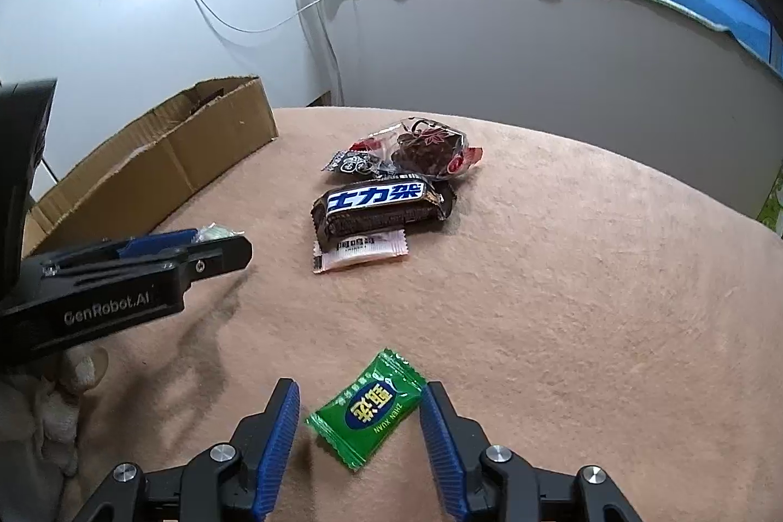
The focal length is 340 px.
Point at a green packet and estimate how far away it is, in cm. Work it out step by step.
Pixel: (360, 418)
Edges: (331, 444), (412, 367)
Size in the image = √((412 - 331)² + (444 - 367)²) = 112 px
True size ≈ 4.5 cm
Depth = focal length × true size / size in the image = 340 × 4.5 / 112 = 13.7 cm
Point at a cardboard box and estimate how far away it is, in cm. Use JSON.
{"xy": [148, 169], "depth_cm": 21.4}
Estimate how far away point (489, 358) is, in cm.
13.8
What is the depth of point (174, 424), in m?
0.14
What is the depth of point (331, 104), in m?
0.79
